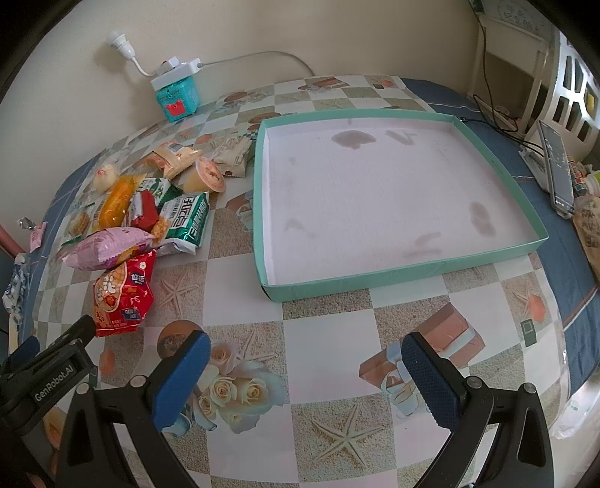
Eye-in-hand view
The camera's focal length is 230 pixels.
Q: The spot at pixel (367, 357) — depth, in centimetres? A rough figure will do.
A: 15 cm
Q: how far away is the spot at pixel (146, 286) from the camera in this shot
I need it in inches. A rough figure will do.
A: 7 in
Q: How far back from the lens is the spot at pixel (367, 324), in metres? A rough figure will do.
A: 0.16 m
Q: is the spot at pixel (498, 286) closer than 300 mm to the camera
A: Yes
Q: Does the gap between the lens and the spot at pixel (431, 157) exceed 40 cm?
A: No
